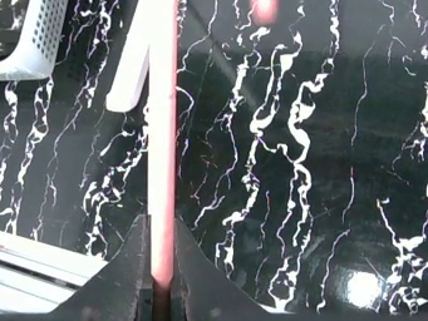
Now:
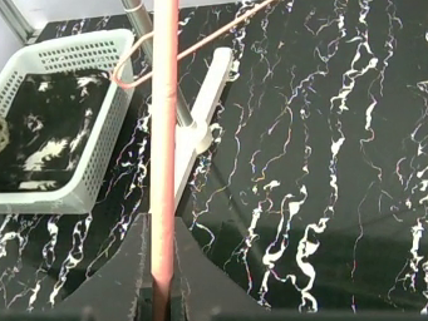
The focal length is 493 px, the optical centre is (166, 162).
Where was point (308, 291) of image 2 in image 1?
[301, 163]
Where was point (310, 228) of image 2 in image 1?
[305, 87]
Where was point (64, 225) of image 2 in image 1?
[23, 91]
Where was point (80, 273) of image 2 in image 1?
[48, 150]
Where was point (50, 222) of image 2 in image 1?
[8, 90]
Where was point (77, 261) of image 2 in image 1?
[42, 135]
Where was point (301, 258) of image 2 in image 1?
[294, 124]
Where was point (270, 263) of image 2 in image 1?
[258, 131]
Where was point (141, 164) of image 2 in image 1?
[103, 13]
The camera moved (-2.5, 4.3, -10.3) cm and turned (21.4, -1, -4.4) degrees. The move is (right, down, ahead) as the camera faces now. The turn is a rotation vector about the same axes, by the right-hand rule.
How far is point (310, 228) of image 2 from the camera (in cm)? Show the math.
Match in image 1: (305, 87)
Lens distortion: small
Corrected for the turn = (305, 87) rotated by (-21.4, 1, 4.4) degrees = (315, 285)
Disparity in y = 285 − 228 = 57 px
Pixels from centre = 285 − 162 = 123 px
Depth = (focal length × move down − pixels from centre × move ahead) ÷ disparity = (493 × 4.3 − 123 × (-10.3)) ÷ 57 = (2119.9 − (-1266.9)) ÷ 57 = 3386.8 ÷ 57 = 59.4 cm
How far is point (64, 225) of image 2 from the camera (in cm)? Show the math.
Match in image 1: (23, 91)
Lens distortion: small
Corrected for the turn = (23, 91) rotated by (-21.4, 1, 4.4) degrees = (29, 267)
Disparity in y = 267 − 225 = 42 px
Pixels from centre = 267 − 162 = 105 px
Depth = (focal length × move down − pixels from centre × move ahead) ÷ disparity = (493 × 4.3 − 105 × (-10.3)) ÷ 42 = (2119.9 − (-1081.5)) ÷ 42 = 3201.4 ÷ 42 = 76.2 cm
